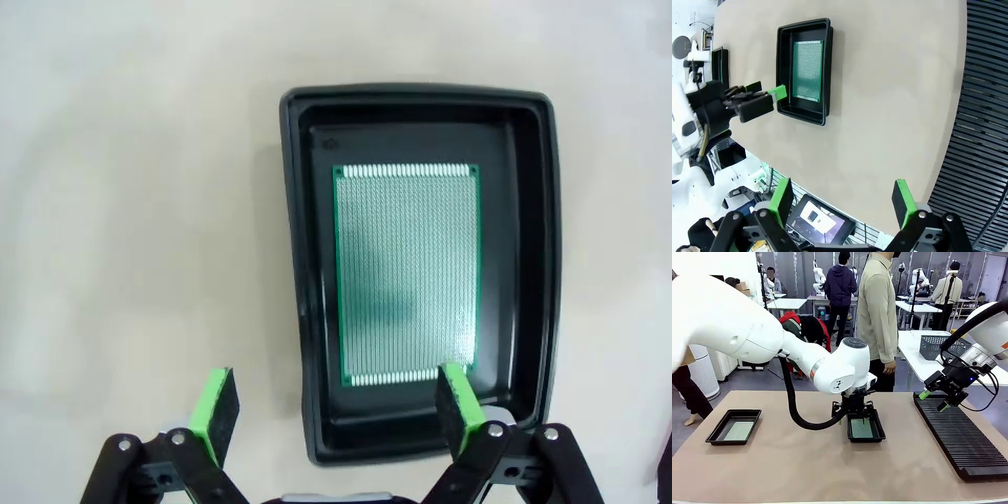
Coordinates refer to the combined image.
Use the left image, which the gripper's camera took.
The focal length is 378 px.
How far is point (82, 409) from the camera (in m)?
0.207
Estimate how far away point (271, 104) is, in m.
0.186
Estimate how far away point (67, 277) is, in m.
0.194
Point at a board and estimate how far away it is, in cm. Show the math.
Position in the image: (406, 273)
Edge pixels: (406, 162), (412, 382)
Size in the image = √((412 - 406)² + (382 - 162)²) = 220 px
Physical size ≈ 12.3 cm
Depth = focal length · physical size / size in the image = 378 · 12.3 / 220 = 21.1 cm
